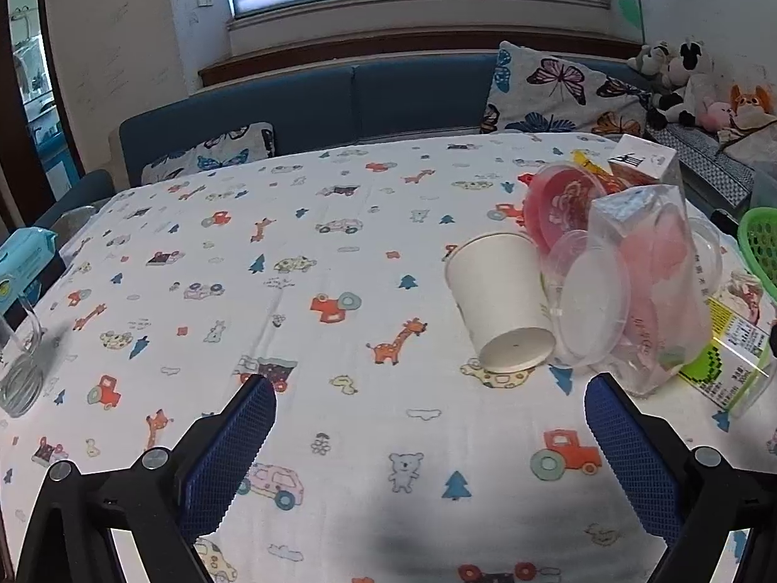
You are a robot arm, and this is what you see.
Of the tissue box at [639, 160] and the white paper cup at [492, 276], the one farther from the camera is the tissue box.
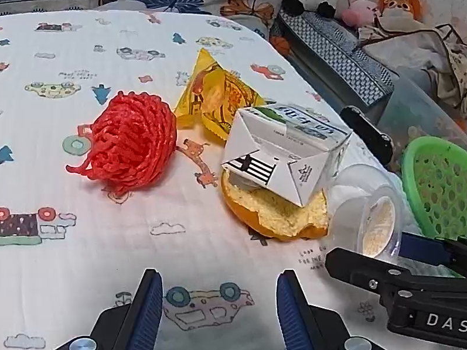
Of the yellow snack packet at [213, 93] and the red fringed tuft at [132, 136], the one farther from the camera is the yellow snack packet.
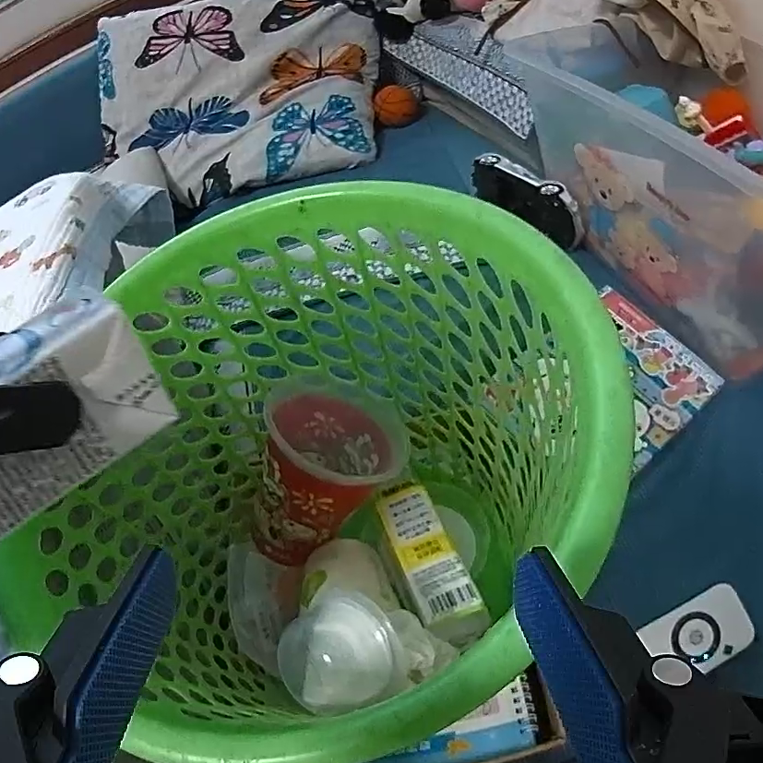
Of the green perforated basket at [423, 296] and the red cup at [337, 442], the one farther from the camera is the red cup.
